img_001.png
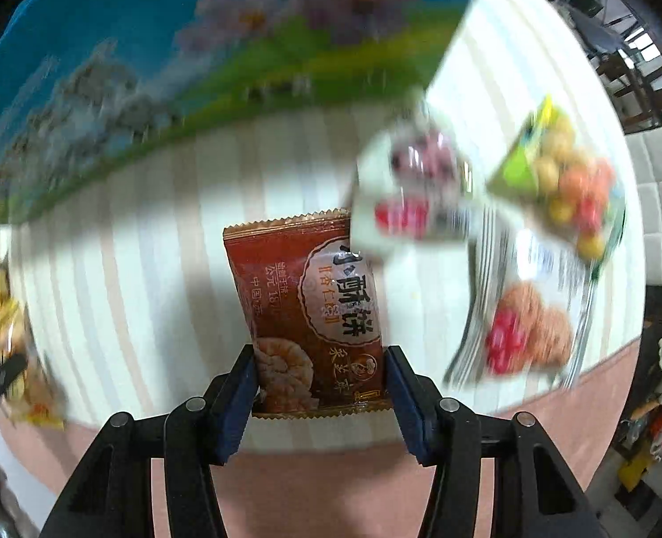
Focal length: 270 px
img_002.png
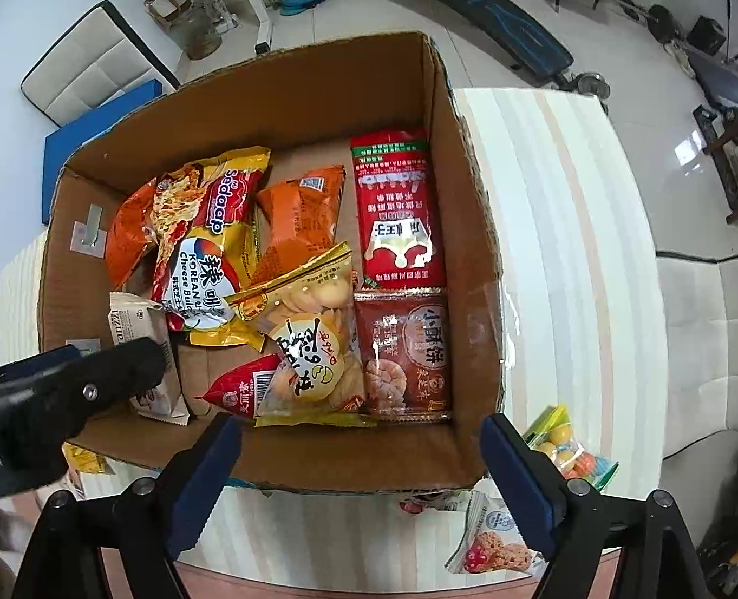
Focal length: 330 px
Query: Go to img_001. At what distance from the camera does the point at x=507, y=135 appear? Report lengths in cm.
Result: 11.9 cm.
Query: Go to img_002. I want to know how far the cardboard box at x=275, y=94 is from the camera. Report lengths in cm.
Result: 19.3 cm.
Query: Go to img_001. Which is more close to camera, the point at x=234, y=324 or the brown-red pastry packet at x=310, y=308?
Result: The brown-red pastry packet at x=310, y=308.
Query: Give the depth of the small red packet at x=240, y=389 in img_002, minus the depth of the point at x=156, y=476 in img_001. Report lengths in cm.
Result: 9.1 cm.
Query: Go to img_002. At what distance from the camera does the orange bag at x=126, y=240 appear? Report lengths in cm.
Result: 22.7 cm.
